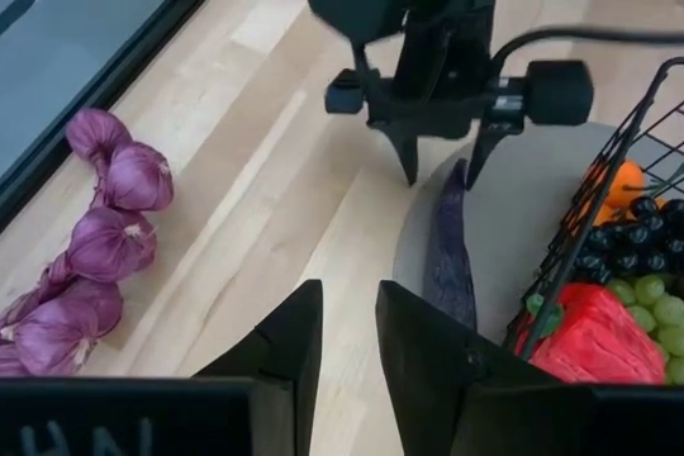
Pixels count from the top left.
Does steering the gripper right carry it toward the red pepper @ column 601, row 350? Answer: Yes
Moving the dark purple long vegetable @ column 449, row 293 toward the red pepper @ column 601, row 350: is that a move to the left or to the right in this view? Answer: Right
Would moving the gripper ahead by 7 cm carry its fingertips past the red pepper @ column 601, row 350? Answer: No
